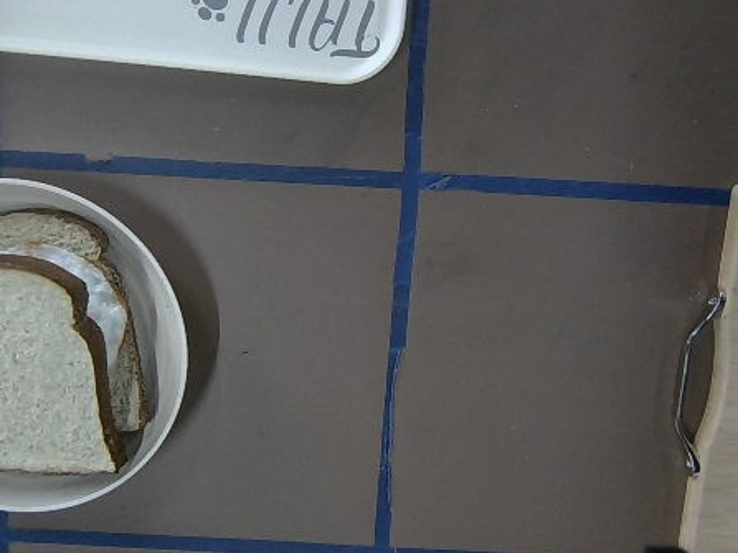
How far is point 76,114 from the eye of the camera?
43.8cm

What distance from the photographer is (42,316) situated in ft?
1.320

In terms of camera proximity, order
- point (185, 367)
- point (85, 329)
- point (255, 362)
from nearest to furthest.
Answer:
point (85, 329)
point (185, 367)
point (255, 362)

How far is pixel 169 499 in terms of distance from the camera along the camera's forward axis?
47.9cm

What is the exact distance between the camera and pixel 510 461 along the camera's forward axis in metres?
0.481

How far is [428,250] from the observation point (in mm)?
457

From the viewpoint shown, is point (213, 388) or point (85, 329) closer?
point (85, 329)

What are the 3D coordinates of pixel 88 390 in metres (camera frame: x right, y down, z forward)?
(-0.155, 0.063, 0.419)

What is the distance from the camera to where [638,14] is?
1.438 feet

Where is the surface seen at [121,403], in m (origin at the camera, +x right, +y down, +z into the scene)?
(-0.146, 0.075, 0.447)

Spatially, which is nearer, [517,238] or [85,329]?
[85,329]

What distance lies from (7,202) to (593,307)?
34.9 centimetres

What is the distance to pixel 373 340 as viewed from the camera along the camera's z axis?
46.6 cm

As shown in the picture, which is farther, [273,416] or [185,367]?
[273,416]

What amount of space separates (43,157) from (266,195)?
0.429ft

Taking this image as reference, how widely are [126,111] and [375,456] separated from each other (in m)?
0.255

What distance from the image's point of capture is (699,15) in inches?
17.30

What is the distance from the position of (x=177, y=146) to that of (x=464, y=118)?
0.166 metres

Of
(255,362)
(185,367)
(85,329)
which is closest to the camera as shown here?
(85,329)

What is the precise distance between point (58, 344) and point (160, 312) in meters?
0.061

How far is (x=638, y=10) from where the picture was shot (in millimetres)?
438

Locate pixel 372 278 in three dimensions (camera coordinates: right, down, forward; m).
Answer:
(0.002, 0.001, 0.459)

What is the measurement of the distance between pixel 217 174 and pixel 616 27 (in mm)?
242
